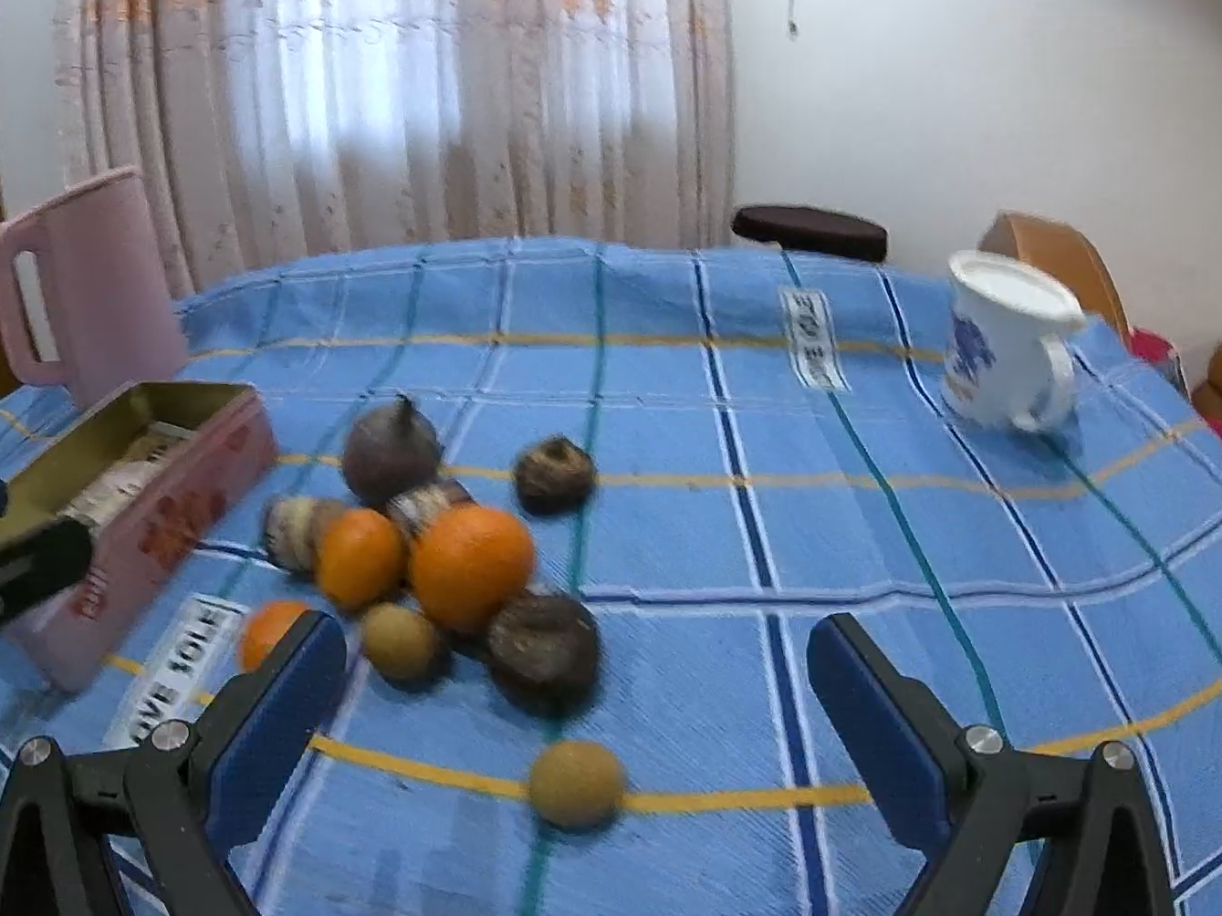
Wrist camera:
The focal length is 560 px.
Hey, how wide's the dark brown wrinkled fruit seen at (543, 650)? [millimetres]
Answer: 37 millimetres
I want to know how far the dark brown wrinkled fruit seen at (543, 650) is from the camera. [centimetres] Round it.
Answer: 17 centimetres
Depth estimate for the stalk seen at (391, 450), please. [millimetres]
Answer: 240 millimetres
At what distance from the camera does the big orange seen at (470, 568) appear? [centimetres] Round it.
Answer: 18 centimetres
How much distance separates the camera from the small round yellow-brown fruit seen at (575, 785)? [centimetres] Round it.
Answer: 13 centimetres
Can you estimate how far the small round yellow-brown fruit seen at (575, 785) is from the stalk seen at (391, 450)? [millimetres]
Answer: 164 millimetres
